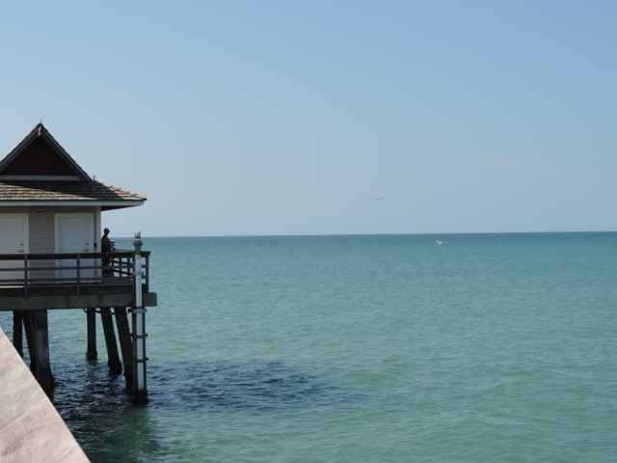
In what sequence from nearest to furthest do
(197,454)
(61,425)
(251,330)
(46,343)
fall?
(61,425) < (197,454) < (46,343) < (251,330)

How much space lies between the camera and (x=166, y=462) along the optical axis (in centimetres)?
1455

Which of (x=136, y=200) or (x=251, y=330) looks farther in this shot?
(x=251, y=330)

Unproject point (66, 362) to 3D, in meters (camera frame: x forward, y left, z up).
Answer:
(25.62, 7.88, -4.25)

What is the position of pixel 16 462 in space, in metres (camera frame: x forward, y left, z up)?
(3.65, 1.35, -1.07)

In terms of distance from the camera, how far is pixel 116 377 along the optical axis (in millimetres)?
22859

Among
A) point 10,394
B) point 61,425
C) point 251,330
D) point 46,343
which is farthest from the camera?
point 251,330

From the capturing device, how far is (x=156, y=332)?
33.0 metres

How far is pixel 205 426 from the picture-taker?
659 inches

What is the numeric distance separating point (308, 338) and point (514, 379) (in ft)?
35.4

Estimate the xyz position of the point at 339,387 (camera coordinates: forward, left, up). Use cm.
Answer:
(2094, -83, -414)

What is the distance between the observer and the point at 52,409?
3.79 m

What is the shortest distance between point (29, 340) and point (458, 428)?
39.2 ft

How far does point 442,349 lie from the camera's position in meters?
27.4

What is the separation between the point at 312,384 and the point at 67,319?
20522mm

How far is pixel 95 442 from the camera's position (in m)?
15.8

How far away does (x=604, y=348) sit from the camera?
27.4 m

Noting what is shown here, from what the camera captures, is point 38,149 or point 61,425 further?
point 38,149

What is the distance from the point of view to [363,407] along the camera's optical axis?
18.4 meters

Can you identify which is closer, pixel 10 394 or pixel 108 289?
pixel 10 394

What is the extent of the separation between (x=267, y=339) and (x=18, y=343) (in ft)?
32.9

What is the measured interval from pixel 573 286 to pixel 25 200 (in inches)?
1820

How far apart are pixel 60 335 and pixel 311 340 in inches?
419
